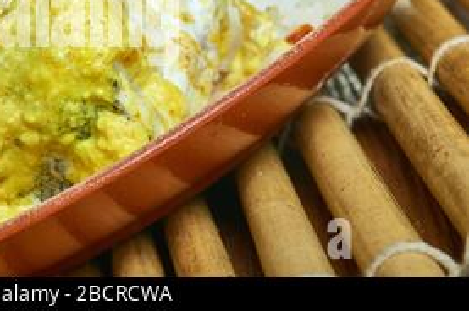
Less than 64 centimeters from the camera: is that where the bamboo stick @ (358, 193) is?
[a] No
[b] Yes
b
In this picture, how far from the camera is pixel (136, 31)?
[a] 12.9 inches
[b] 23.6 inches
a
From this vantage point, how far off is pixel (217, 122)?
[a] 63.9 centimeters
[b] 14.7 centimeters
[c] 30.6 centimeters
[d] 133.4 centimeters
c
